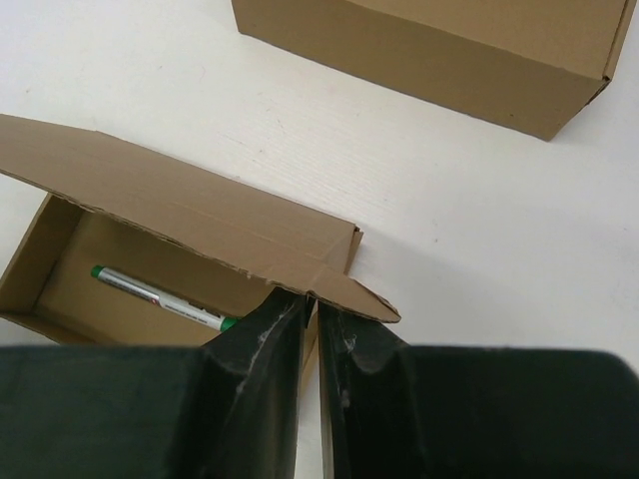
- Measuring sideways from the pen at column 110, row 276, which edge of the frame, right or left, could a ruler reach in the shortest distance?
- left
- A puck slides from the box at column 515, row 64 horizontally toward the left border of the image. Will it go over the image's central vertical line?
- yes
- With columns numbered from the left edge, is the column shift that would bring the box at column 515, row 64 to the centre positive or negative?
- negative
